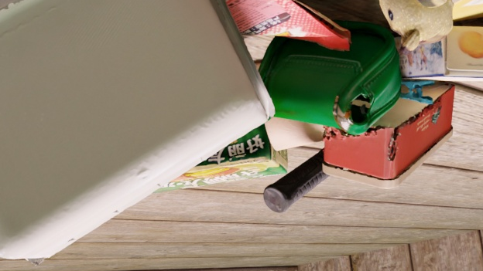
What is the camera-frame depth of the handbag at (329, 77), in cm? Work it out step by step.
Edge pixels: (260, 76), (401, 76)
Real span parallel to the image plane ≈ 12.8 cm
Span in pixels = 401 - 260 = 141 px
Focal length ≈ 710 px
Depth = focal length · real span / span in pixels = 710 · 12.8 / 141 = 64.5 cm
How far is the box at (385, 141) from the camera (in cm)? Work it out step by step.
Edge pixels: (321, 169), (452, 115)
Real span parallel to the image plane ≈ 14.9 cm
Span in pixels = √((452 - 321)² + (169 - 115)²) = 142 px
Depth = focal length · real span / span in pixels = 710 · 14.9 / 142 = 74.5 cm
